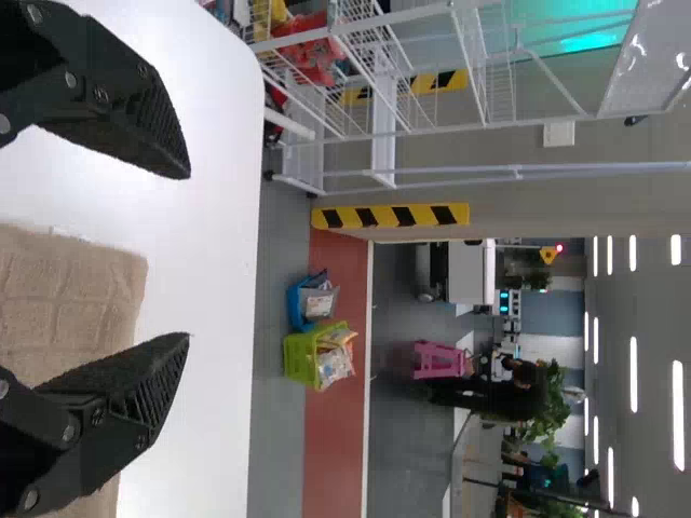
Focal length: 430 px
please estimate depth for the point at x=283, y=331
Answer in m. 1.97
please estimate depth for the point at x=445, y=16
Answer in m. 1.84
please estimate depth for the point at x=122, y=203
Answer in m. 0.30
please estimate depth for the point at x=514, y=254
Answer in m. 13.11
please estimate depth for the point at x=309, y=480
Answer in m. 2.21
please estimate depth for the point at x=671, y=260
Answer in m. 5.32
